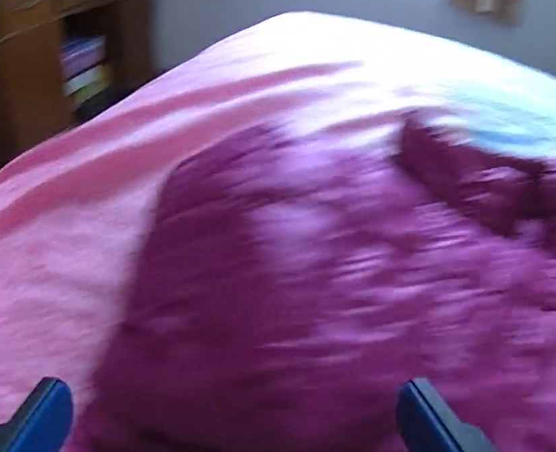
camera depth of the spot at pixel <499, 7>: 1.51 m
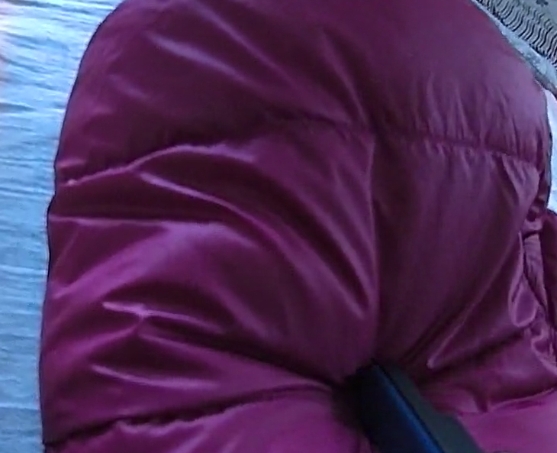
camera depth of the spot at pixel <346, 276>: 0.11 m
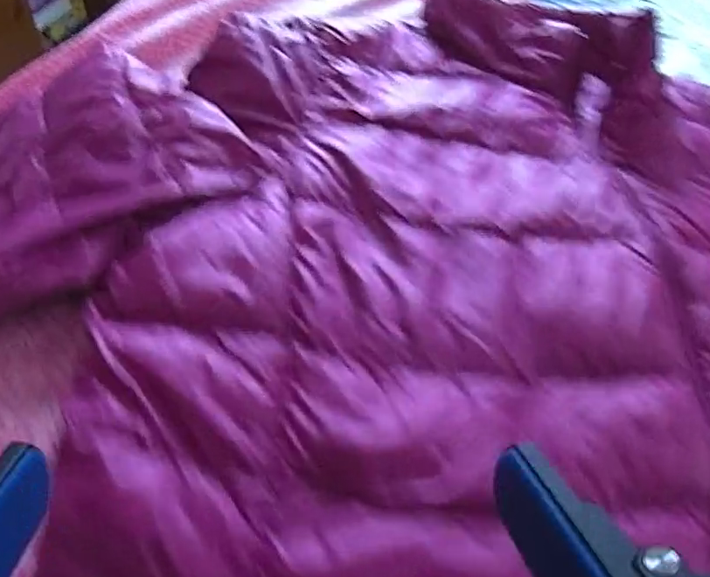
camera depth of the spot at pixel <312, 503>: 0.13 m
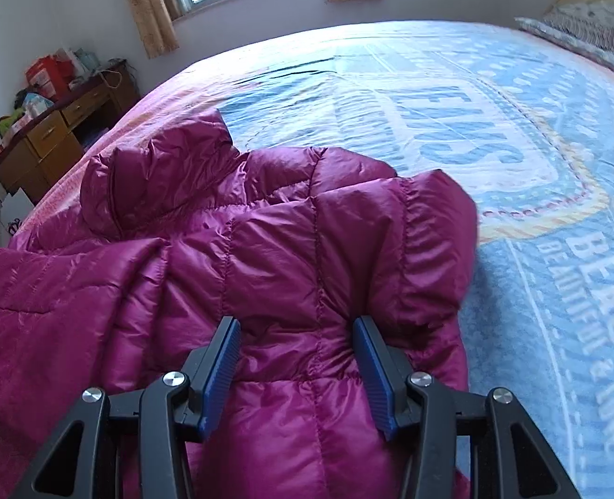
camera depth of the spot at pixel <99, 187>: 0.21 m
